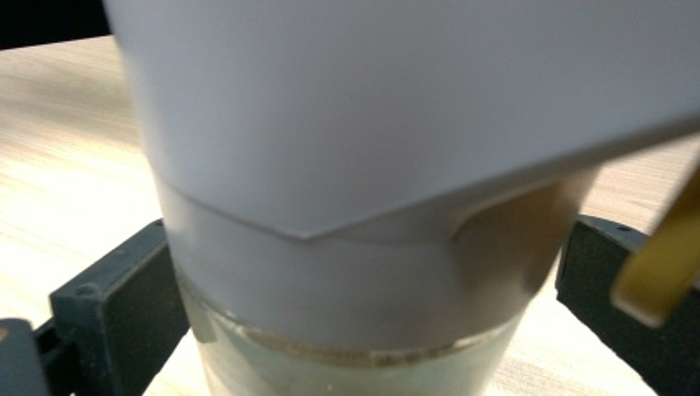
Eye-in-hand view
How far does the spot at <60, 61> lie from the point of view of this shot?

about 16.3 inches

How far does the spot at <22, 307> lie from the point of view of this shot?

about 7.0 inches

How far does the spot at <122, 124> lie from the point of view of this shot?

about 12.4 inches

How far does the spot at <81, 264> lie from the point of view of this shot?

about 7.8 inches

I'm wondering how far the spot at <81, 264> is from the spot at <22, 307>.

about 1.2 inches

